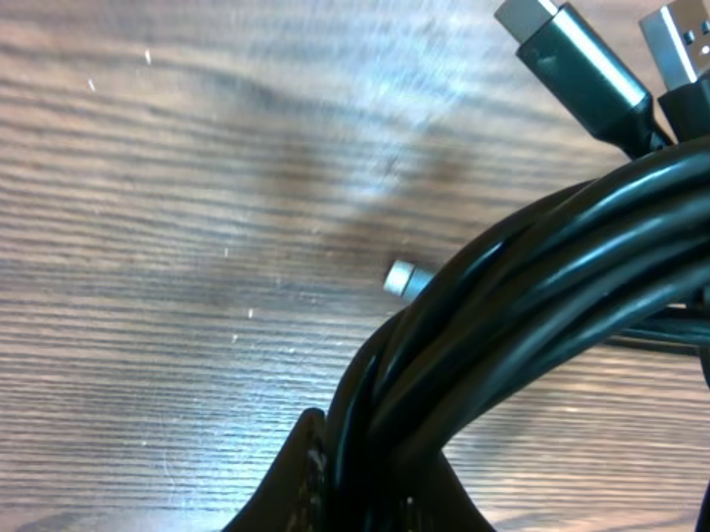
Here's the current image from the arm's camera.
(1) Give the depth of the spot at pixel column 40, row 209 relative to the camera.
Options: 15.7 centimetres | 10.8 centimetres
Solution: 15.7 centimetres
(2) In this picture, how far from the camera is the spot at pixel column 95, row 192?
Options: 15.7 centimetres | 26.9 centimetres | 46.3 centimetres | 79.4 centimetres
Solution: 15.7 centimetres
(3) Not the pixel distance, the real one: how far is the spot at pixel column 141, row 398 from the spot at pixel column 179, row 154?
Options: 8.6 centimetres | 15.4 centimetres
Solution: 8.6 centimetres
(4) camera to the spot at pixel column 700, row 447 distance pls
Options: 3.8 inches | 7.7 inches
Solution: 7.7 inches
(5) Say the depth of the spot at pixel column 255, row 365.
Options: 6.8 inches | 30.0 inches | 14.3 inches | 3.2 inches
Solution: 6.8 inches
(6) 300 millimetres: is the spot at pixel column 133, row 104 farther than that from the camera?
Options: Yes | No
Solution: No
